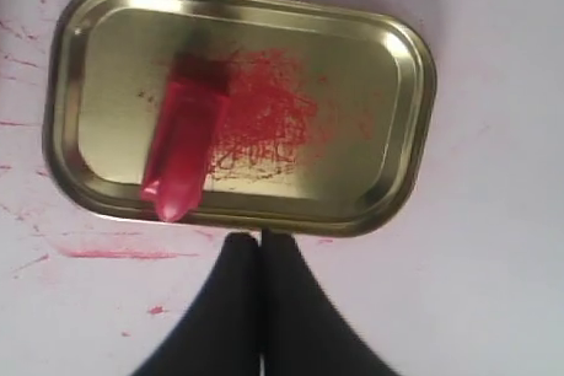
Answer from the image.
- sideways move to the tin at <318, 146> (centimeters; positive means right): 2.5
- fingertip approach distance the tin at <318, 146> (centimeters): 11.1
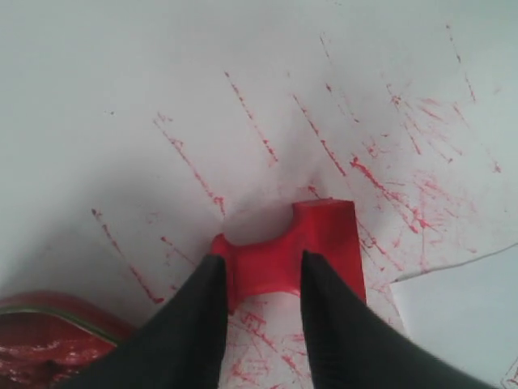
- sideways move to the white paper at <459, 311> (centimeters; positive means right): 9.2
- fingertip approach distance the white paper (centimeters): 5.2
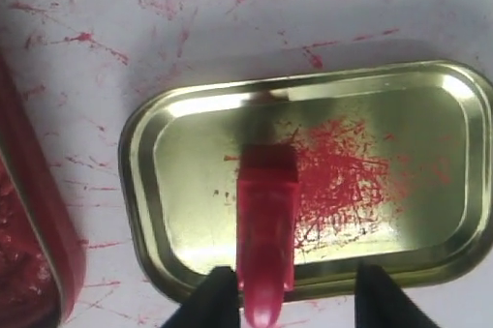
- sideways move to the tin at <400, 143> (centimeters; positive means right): 3.9
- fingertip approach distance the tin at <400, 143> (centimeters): 6.9
